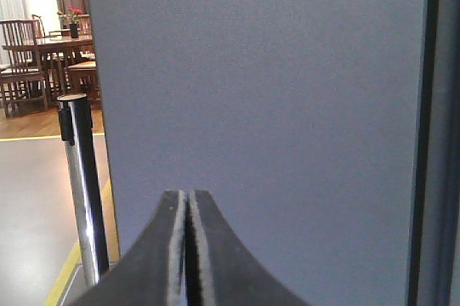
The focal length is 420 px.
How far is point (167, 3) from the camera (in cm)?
46.7
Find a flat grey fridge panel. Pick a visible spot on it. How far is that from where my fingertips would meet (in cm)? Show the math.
Where the fingertips would meet: at (188, 222), depth ≈ 12.0 cm
Flat grey fridge panel: at (273, 53), depth ≈ 47.6 cm
Ahead = object depth - fingertip depth = 47.6 - 12.0 = 35.6 cm
Right of the fingertips ≈ 9.6 cm
Down from the fingertips ≈ -10.2 cm
Distance = √(ahead² + right² + down²) = √(35.6² + 9.6² + (-10.2)²) = 38.3 cm
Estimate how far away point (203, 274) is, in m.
0.077
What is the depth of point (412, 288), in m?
0.568
